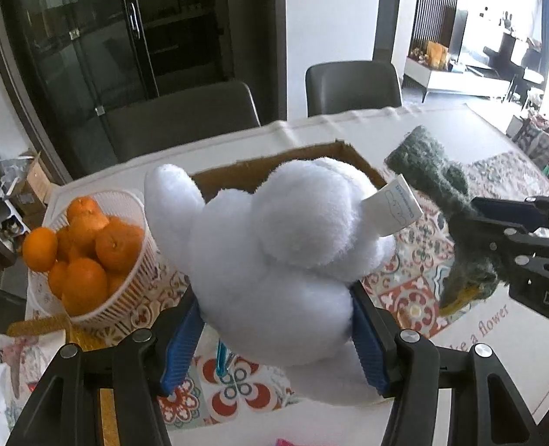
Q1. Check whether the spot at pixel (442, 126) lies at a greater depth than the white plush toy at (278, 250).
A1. yes

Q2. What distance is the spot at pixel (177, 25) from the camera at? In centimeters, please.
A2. 226.5cm

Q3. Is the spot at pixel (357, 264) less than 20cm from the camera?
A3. yes

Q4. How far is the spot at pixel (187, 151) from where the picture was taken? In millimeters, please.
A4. 602mm

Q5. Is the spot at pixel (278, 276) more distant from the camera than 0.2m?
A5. no

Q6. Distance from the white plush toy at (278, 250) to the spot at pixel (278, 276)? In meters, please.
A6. 0.009m

